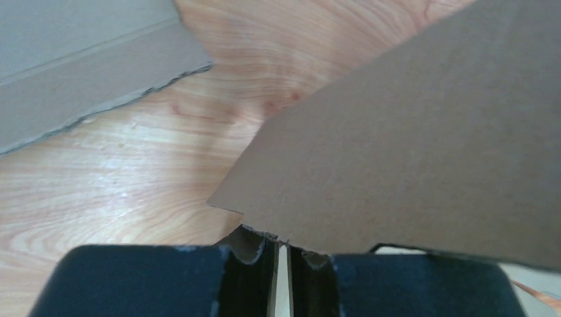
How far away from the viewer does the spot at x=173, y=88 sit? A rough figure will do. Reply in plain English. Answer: 17cm or so.
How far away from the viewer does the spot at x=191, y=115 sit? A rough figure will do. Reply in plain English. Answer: 18cm or so.
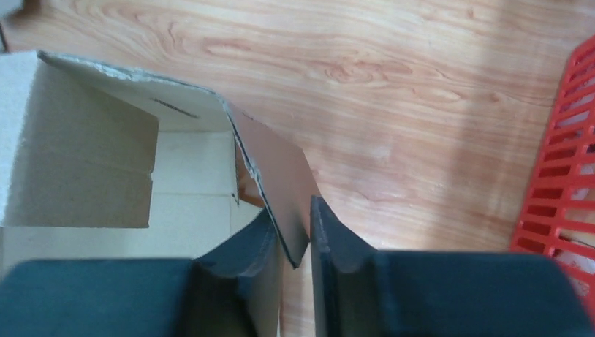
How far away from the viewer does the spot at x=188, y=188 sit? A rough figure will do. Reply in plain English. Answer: 32cm or so.
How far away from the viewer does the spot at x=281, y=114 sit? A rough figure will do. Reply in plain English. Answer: 31cm or so.
